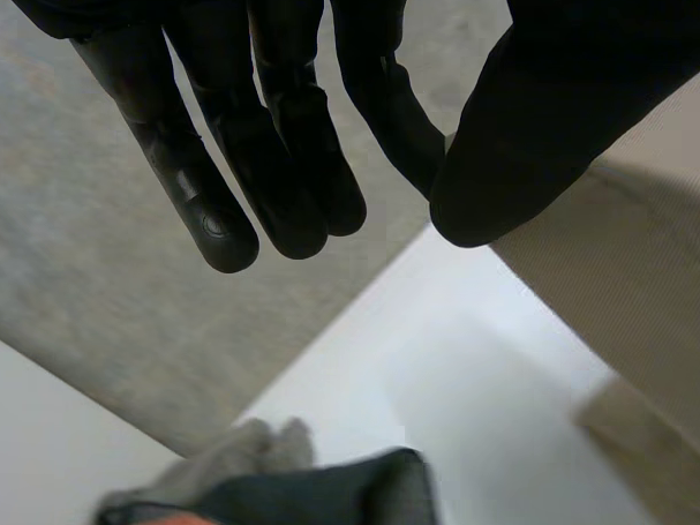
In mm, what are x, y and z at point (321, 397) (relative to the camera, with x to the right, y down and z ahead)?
(-32, 148, 495)

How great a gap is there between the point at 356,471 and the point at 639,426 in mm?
156

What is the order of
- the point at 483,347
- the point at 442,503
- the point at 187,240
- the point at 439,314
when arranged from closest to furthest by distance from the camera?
the point at 442,503 < the point at 483,347 < the point at 439,314 < the point at 187,240

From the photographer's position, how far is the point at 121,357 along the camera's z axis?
0.577 metres

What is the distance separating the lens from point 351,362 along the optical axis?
0.499 m

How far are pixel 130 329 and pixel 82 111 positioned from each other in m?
0.263

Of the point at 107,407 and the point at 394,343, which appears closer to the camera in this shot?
the point at 394,343

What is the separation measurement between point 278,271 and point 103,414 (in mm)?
282

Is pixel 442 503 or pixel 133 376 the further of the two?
pixel 133 376

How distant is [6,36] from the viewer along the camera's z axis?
1.531 ft

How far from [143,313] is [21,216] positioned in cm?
17.3

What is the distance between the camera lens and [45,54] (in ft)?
1.565

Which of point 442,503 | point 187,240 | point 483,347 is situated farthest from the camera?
point 187,240

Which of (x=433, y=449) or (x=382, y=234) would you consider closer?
(x=433, y=449)

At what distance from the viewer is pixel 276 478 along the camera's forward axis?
0.310m

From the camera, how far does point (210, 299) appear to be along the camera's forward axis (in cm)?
58.0

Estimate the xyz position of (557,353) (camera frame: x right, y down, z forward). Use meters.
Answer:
(0.137, 0.060, 0.297)

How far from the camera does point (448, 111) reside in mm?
583

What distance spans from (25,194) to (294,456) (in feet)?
1.368

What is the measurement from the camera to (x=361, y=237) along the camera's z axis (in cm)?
60.0

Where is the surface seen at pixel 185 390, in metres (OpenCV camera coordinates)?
(-0.221, 0.172, 0.605)

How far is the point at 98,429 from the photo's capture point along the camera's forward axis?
539 millimetres

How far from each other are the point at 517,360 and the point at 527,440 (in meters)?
0.064
